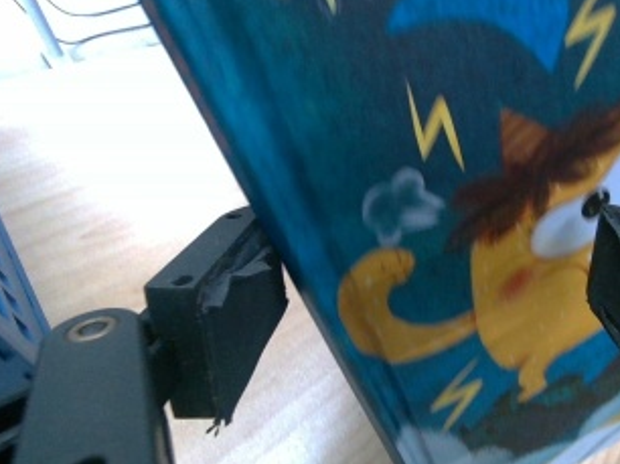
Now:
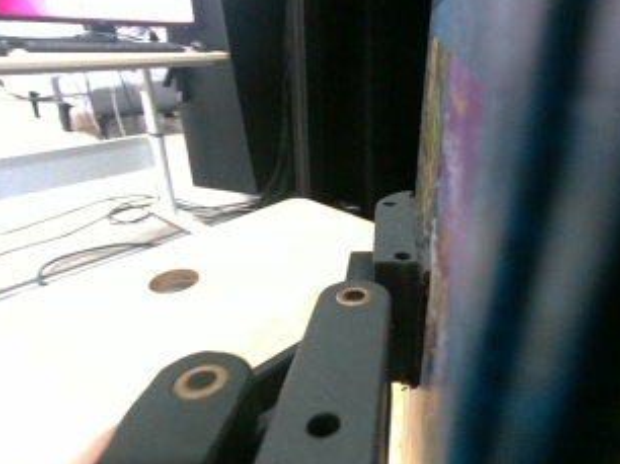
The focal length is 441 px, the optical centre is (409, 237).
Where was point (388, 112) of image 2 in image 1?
out of view
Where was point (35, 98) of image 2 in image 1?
out of view
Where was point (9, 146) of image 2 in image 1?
out of view
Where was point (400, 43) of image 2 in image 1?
out of view
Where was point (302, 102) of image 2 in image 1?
out of view
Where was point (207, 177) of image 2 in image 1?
out of view
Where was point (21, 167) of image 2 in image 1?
out of view
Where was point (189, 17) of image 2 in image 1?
out of view
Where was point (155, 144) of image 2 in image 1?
out of view
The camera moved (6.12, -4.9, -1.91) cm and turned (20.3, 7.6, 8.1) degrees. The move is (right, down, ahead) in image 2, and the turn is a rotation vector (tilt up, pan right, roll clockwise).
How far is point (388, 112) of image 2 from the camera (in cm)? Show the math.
Match in image 1: out of view, so can't triangulate
Estimated depth ≈ 150.7 cm
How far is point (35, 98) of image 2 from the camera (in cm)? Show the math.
Match in image 1: out of view, so can't triangulate
Estimated depth ≈ 314.9 cm
